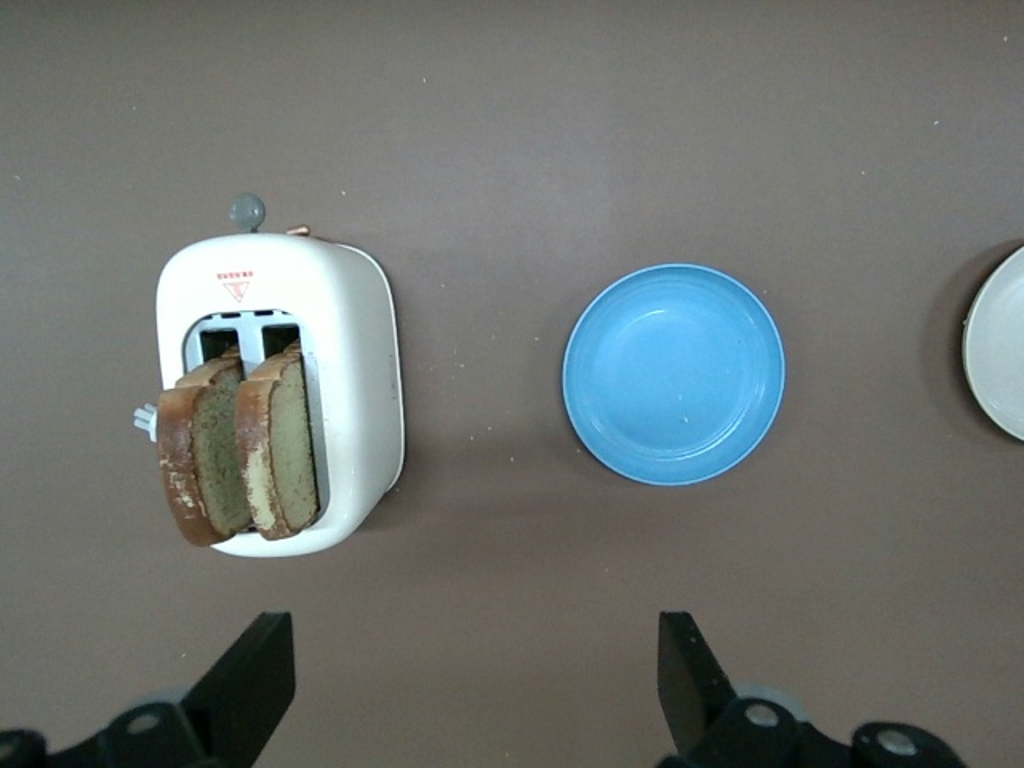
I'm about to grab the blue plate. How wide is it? around 7.7 in
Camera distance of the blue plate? around 22.2 in
